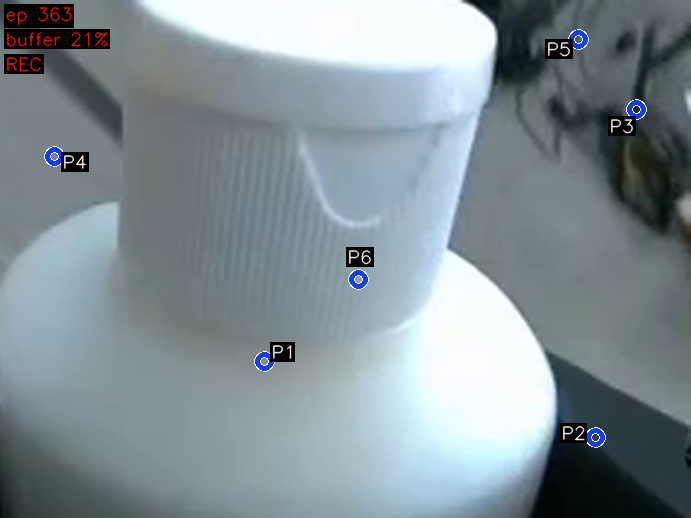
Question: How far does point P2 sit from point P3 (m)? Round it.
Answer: about 3.2 m

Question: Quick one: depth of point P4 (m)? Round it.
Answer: about 1.6 m

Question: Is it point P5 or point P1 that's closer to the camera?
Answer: point P1

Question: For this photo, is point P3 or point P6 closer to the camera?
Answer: point P6

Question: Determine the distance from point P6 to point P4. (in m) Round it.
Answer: about 1.6 m

